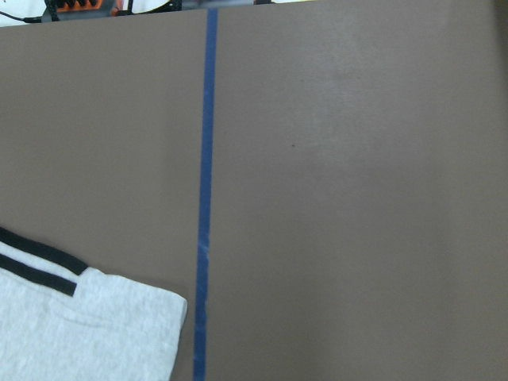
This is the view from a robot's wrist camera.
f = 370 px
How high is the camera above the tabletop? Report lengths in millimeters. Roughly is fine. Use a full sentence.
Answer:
The lens's height over the tabletop is 304 mm.
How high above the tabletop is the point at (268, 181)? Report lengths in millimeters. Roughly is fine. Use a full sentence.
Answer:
Measured up from the tabletop, the point at (268, 181) is at 0 mm.
